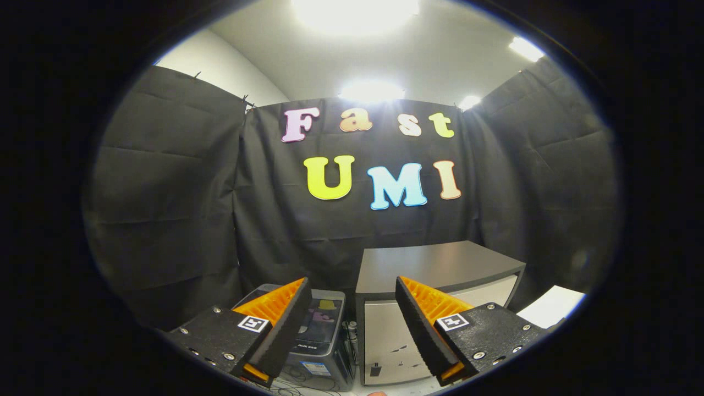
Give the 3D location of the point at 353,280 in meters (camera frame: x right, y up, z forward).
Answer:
(-0.022, -0.542, 1.048)

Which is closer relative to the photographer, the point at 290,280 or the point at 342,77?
the point at 290,280

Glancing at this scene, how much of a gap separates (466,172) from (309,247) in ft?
3.922

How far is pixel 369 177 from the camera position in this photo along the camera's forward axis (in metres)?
1.129

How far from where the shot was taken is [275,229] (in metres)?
1.016

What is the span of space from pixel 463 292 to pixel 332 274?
0.909 metres

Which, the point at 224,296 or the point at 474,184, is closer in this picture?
the point at 224,296

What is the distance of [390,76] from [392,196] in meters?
2.419

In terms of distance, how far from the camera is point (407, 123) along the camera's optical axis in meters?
1.162

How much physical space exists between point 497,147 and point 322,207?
1.225 meters

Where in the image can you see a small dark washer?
[324, 336]

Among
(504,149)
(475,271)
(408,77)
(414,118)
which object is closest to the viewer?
(475,271)

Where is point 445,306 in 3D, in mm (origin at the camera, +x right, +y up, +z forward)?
(57, -75, 89)

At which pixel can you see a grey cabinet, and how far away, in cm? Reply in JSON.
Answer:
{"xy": [435, 264], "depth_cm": 36.4}

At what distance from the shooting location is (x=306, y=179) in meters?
1.105

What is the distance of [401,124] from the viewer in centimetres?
116.0

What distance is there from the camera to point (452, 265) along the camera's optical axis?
0.346 metres

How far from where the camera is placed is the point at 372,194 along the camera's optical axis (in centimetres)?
111.9

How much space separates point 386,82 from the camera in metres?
2.216
